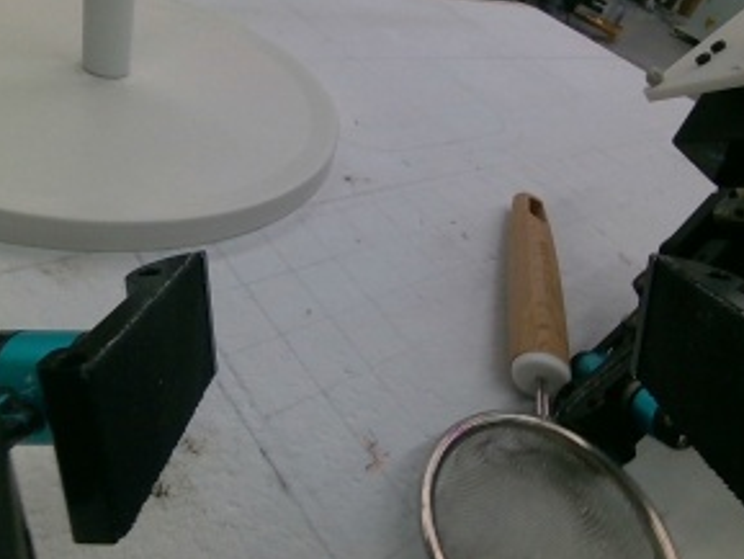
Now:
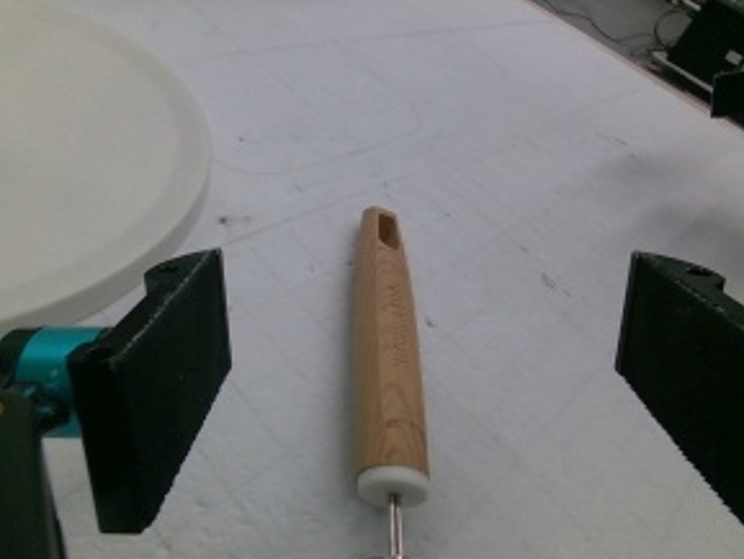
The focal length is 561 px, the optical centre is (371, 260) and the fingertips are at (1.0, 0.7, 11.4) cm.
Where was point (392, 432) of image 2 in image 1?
[542, 331]
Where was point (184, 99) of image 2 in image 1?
[312, 85]
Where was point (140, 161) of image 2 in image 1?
[282, 126]
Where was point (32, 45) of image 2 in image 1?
[195, 35]
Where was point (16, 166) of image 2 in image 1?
[192, 118]
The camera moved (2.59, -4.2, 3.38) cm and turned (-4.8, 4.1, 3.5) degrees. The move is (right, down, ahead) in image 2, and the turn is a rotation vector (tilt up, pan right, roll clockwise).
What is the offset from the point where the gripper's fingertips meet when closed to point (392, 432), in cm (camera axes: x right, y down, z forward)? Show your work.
In image 1: (542, 331)
Lens distortion: small
With the camera's turn undone = (542, 331) rotated by (4.8, -4.1, -3.5) degrees = (501, 274)
Parallax in y = 274 - 432 = -158 px
Pixels from centre = 274 - 260 = 14 px
Depth = (focal length * move down - pixels from centre * move ahead) / parallax = (561 * (-4.2) - 14 * 3.38) / (-158) = (-2356.2 - 47.32) / (-158) = -2403.52 / (-158) = 15.2 cm
Right of the camera = (x - centre x) * depth / focal length = (392 - 371) * 15.2 / 561 = 0.6 cm
Down from the camera = (y - centre y) * depth / focal length = (432 - 260) * 15.2 / 561 = 4.7 cm
Offset = (right, down, depth) - fingertips = (0.6, 4.7, 15.2) - (1.0, 0.7, 11.4) = (-0.4, 4.0, 3.8) cm
Would the fingertips close on that exact spot? no
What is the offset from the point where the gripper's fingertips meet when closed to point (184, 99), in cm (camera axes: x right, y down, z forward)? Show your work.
In image 1: (312, 85)
Lens distortion: small
With the camera's turn undone = (312, 85) rotated by (4.8, -4.1, -3.5) degrees = (256, 35)
Parallax in x = 256 - 184 = 72 px
Pixels from centre = 256 - 371 = -115 px
Depth = (focal length * move right - pixels from centre * move ahead) / parallax = (561 * 2.59 - (-115) * 3.38) / 72 = (1452.99 - (-388.7)) / 72 = 1841.69 / 72 = 25.6 cm
Right of the camera = (x - centre x) * depth / focal length = (184 - 371) * 25.6 / 561 = -8.5 cm
Down from the camera = (y - centre y) * depth / focal length = (99 - 260) * 25.6 / 561 = -7.3 cm
Offset = (right, down, depth) - fingertips = (-8.5, -7.3, 25.6) - (1.0, 0.7, 11.4) = (-9.5, -8.0, 14.2) cm
Would the fingertips close on that exact spot? no
